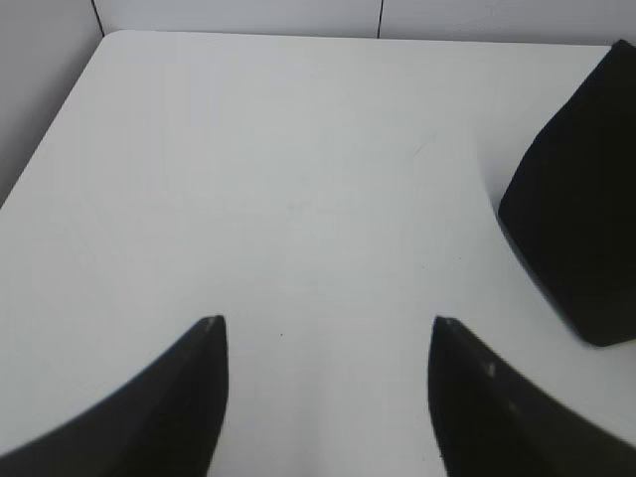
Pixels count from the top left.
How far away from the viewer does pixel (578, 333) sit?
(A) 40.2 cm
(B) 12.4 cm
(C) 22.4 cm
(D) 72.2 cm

A

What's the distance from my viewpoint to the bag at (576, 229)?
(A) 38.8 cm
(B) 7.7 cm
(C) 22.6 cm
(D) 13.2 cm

A

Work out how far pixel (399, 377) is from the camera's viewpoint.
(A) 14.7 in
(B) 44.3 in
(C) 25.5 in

A

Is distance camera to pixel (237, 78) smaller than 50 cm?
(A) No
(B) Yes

A

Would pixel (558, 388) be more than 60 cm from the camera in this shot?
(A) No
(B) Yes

A

